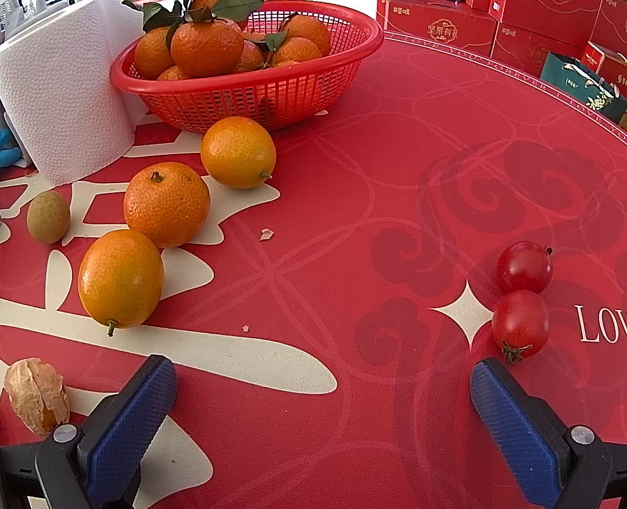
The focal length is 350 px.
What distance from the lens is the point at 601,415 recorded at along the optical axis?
0.095 metres

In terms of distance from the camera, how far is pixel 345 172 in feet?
0.574

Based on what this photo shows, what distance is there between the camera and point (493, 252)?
5.67 inches

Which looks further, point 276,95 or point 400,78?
point 400,78

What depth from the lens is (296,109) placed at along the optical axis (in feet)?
0.580

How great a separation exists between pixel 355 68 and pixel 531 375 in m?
0.176

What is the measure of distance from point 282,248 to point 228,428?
0.075 m

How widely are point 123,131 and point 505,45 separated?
131.0cm

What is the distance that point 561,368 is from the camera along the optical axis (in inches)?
4.30

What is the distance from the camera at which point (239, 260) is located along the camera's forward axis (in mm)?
144

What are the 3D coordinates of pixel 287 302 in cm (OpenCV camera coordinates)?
(-1.0, 1.8, 13.2)

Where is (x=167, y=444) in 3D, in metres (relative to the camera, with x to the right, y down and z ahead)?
(-0.050, 0.064, 0.099)

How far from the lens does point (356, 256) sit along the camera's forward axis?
0.144m

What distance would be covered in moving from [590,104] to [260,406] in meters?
1.192

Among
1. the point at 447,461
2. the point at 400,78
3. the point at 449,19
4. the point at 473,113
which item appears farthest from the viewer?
the point at 449,19

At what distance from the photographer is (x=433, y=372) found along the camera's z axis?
0.114 meters

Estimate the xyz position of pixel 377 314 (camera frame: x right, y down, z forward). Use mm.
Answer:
(24, 22, 128)

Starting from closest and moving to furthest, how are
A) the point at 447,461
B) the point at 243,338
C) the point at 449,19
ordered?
the point at 447,461 → the point at 243,338 → the point at 449,19

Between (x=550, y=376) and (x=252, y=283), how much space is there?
0.124 metres

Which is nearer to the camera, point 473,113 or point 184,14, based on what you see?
point 184,14

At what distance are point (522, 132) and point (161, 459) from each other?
0.274 metres

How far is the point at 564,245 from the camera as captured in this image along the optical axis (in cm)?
14.6

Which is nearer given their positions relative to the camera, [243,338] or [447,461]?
[447,461]
